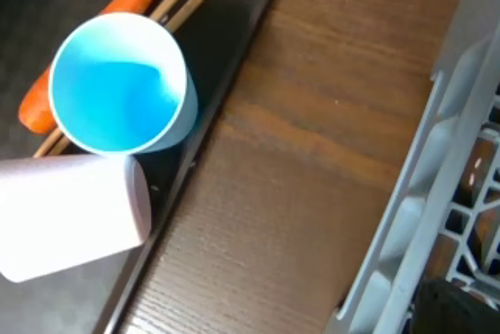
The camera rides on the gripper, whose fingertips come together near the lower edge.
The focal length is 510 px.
How should the jaws travel relative to themselves to get to the carrot near [131, 2]? In mm, please. Leave out the unit. Count right and down and forward as positive.
(-42, -10, 273)

For this frame, decide whether the end effector is aligned with the cup near [122, 91] to within 29 millimeters.
No

Compute the distance along the gripper's forward axis from the finger tips to the cup near [122, 91]. In mm, please. Leave out the unit.
240

